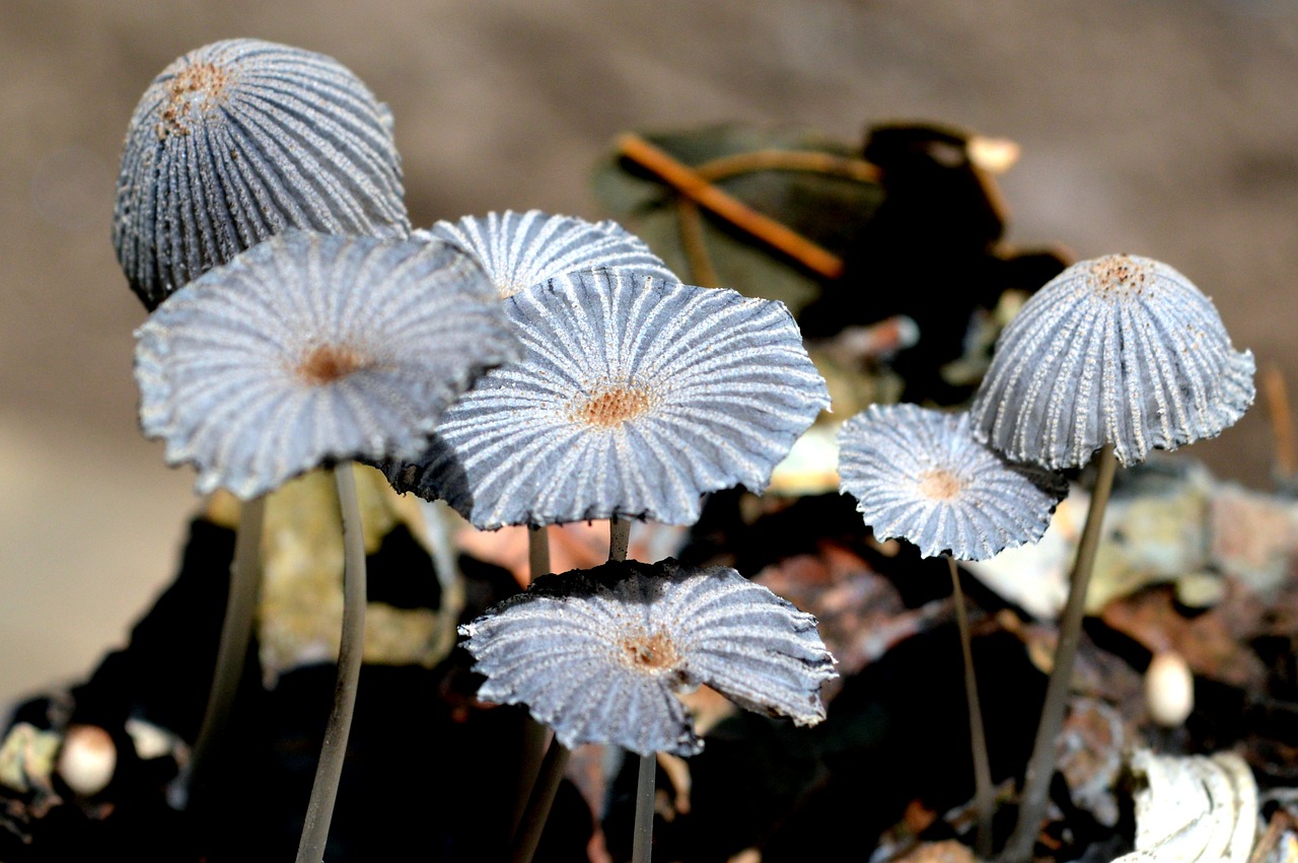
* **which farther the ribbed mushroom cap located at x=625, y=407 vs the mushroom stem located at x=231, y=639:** the mushroom stem
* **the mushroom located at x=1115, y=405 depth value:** 0.104 metres
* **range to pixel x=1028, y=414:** 0.105 metres
